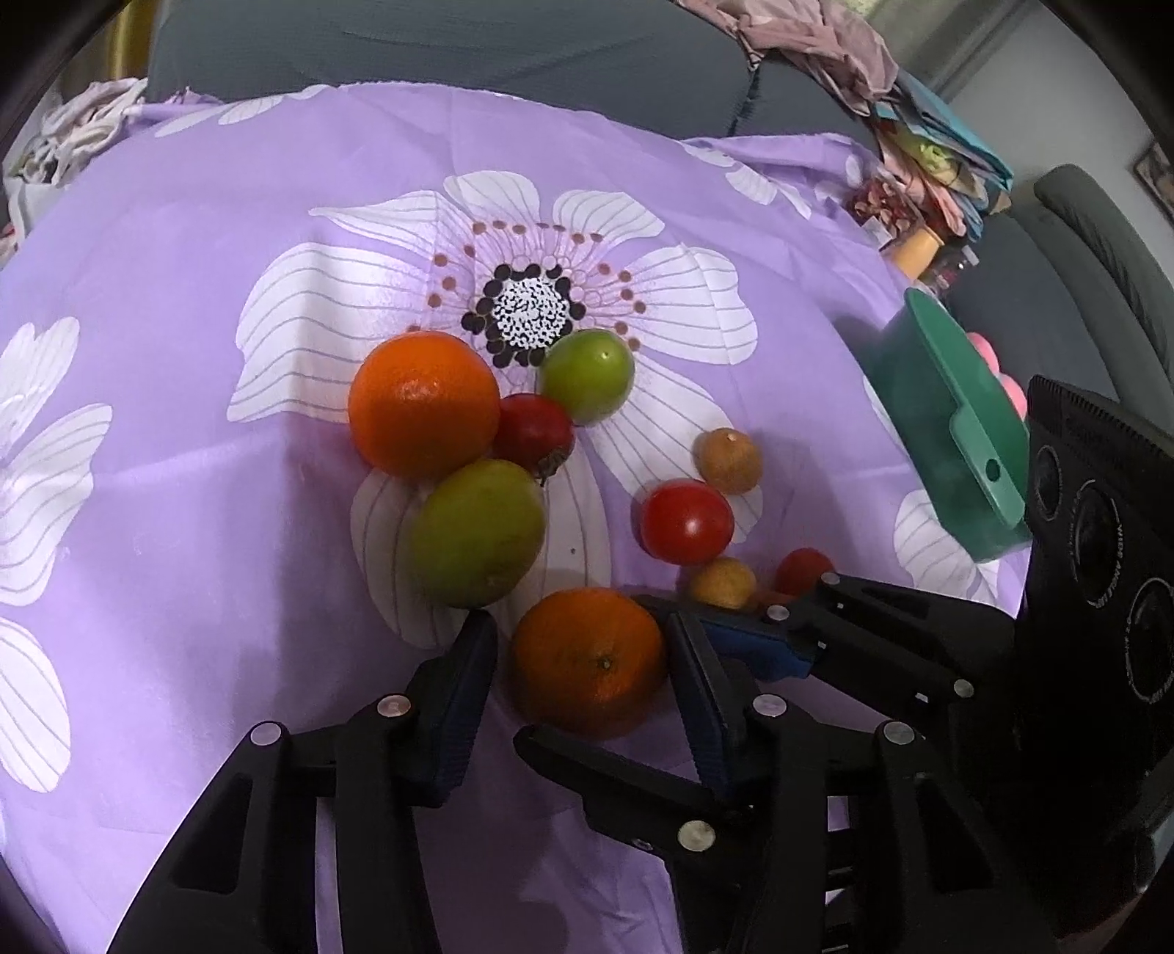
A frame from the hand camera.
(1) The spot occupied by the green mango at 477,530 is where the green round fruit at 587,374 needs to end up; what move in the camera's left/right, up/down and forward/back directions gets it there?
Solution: 2.7 cm to the left, then 4.8 cm down, then 3.4 cm back
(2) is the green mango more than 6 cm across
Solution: No
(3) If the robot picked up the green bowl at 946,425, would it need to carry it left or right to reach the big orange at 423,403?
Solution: Left
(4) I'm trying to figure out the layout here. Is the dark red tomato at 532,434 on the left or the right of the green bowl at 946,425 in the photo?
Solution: Left
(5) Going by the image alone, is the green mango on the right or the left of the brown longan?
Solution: Left
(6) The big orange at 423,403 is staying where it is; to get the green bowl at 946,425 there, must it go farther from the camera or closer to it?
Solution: Closer
